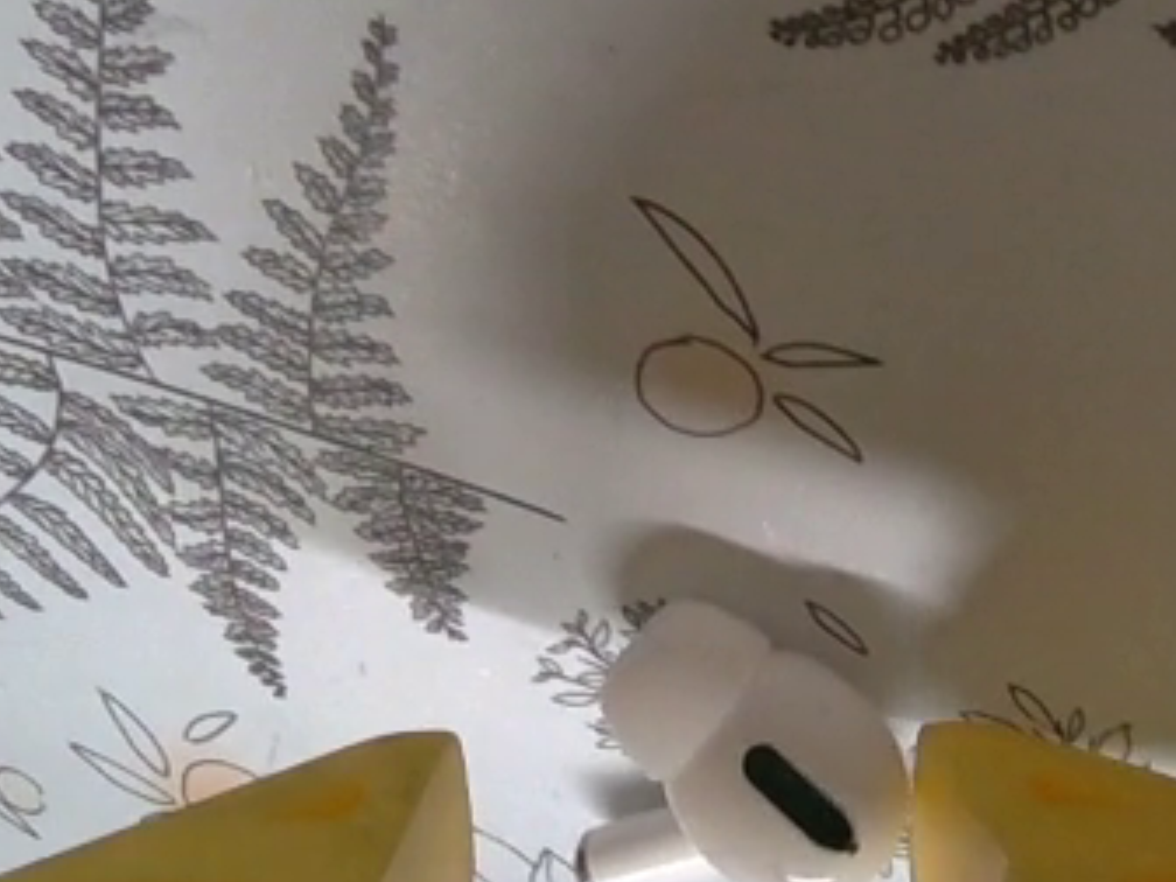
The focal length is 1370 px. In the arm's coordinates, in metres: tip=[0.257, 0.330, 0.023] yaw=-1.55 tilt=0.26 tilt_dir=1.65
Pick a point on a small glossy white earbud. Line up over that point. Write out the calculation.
Small glossy white earbud: at (778, 761)
Going straight down, the gripper lands at: (698, 769)
Error right in the image ≈ 0.006 m
Error up in the image ≈ 0.002 m
Image right, in the arm's axes = (cos(yaw), sin(yaw)) = (cos(-1.55), sin(-1.55)) = (0.021, -1.000)
Image up, in the arm's axes = (-sin(yaw), cos(yaw)) = (1.000, 0.021)
Move = error right * image right + error up * image up = 0.006 * (0.021, -1.000) + 0.002 * (1.000, 0.021) = (0.002, -0.006) m
New position = tip + move = (0.257, 0.330) + (0.002, -0.006) = (0.259, 0.324) m
Distance to move = sqrt(0.002^2 + (-0.006)^2) = 0.006 m
Lined up to begin with (within 0.02 m)? 0.006 < 0.02, so yes
